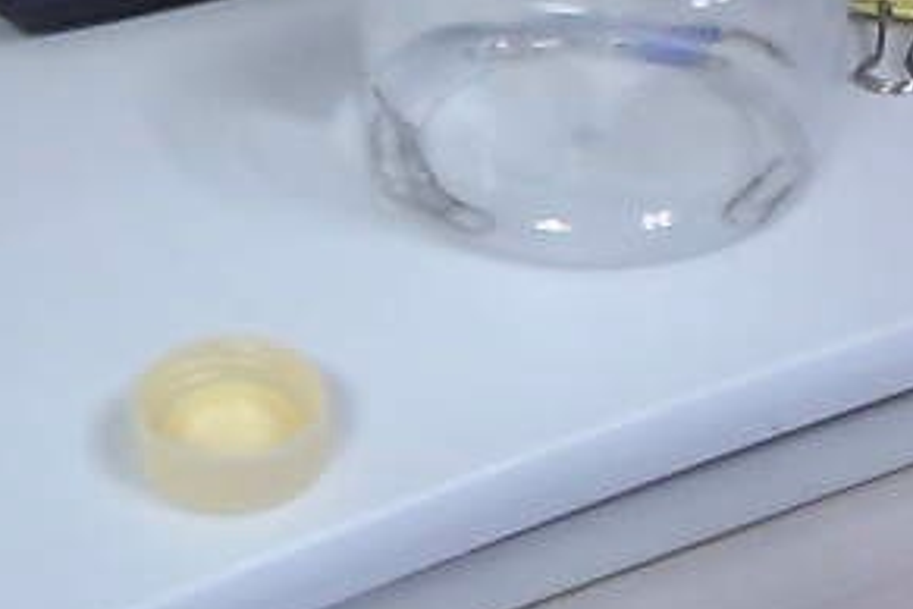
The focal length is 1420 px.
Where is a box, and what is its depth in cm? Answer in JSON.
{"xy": [610, 7], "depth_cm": 25.8}
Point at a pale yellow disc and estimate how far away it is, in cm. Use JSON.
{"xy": [230, 425], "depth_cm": 24.1}
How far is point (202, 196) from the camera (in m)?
0.31
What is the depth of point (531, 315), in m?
0.27
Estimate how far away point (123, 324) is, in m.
0.27
